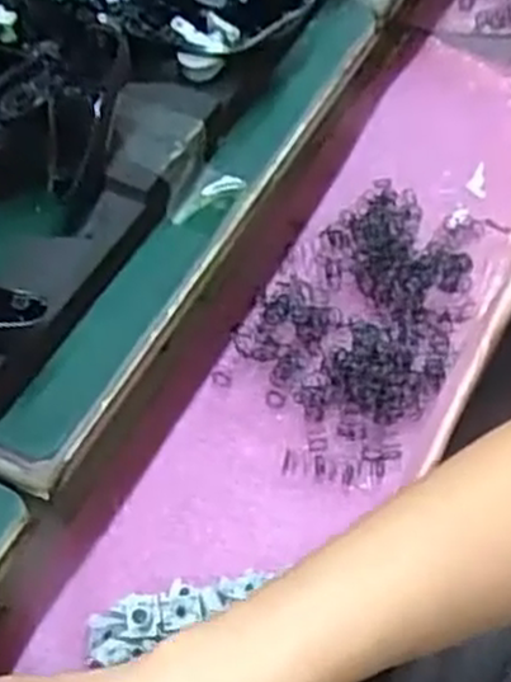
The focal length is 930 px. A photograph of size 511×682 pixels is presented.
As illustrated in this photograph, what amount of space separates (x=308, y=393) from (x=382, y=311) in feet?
0.260

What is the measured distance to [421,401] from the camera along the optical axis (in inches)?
22.11

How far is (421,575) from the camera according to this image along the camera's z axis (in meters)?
0.367

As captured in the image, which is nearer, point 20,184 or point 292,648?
point 292,648

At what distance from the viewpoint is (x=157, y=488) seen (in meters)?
0.520

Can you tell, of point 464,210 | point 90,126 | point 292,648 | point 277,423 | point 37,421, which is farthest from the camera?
point 464,210

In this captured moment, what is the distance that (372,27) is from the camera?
2.082ft

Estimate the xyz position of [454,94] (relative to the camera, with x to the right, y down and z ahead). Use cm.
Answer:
(14.6, -18.0, 72.1)

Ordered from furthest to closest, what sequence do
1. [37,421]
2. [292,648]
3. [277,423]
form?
[277,423]
[37,421]
[292,648]

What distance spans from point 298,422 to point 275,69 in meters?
0.220

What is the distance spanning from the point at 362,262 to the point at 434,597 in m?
0.289

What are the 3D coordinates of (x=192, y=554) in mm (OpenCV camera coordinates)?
(-35, 117, 503)

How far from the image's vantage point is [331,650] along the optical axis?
13.99 inches

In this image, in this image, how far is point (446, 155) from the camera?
0.686m

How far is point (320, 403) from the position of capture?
1.808ft

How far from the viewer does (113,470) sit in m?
0.544

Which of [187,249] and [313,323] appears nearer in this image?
[187,249]

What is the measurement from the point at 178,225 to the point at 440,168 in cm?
24.9

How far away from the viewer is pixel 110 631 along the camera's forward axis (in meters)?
0.454

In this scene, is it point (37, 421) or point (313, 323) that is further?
point (313, 323)

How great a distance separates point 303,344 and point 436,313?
0.084 m

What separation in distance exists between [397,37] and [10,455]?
511 millimetres

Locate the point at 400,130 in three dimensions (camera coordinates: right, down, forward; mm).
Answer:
(101, -147, 684)
